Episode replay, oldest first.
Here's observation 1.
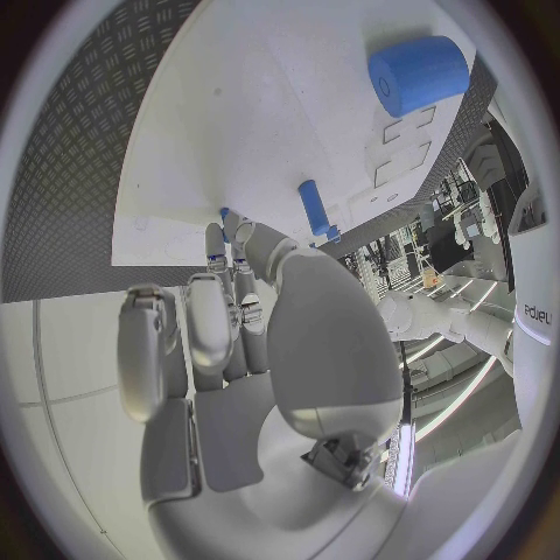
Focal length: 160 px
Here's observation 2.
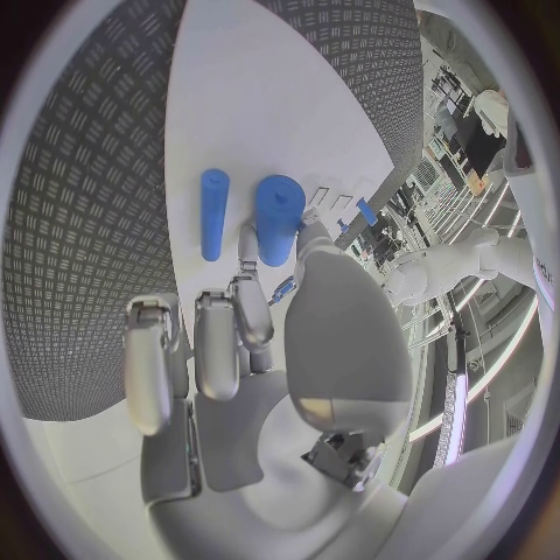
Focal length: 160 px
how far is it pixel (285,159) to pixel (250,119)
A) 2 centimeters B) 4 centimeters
B
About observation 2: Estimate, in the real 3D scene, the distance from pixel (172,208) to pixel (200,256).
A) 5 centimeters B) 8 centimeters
A
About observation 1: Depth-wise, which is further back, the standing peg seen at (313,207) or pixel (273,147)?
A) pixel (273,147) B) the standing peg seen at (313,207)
B
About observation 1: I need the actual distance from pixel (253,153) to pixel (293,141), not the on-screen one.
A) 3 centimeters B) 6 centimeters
A
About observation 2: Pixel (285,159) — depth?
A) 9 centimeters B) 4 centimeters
A
